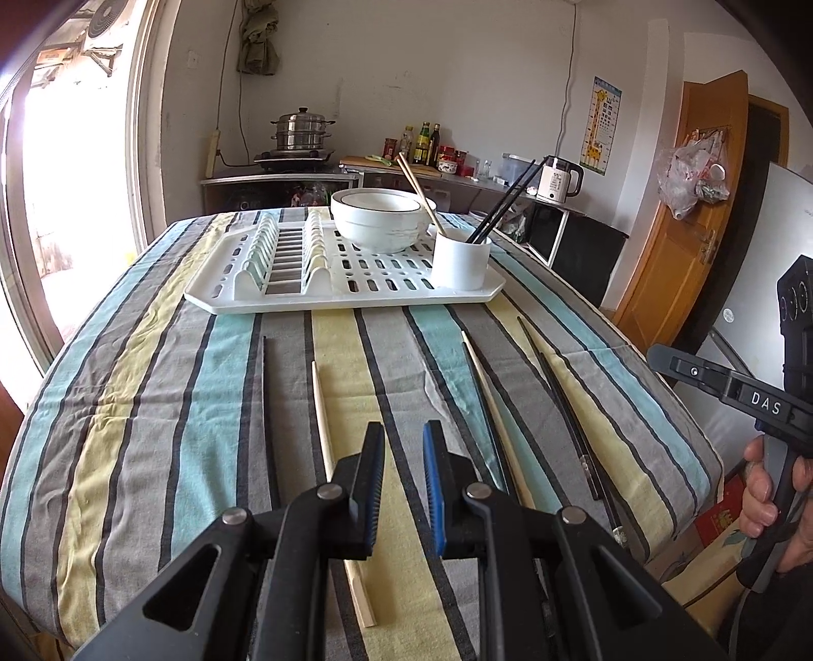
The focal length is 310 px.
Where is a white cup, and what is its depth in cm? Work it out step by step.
Position in the image: (458, 262)
Endpoints: (433, 256), (487, 263)
Size in pixels = √((487 − 433)² + (263 − 256)²) = 54 px
Actual size ≈ 6.5 cm
Distance = focal length × actual size ÷ size in pixels = 310 × 6.5 ÷ 54 = 37.3 cm
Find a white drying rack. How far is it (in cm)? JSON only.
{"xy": [272, 265], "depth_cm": 36.9}
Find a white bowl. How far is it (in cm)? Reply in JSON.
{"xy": [379, 219], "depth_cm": 36.8}
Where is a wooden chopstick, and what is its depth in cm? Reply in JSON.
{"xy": [365, 616], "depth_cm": 11.0}
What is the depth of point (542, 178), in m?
1.226
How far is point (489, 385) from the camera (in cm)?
25.8
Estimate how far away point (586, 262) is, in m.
1.698
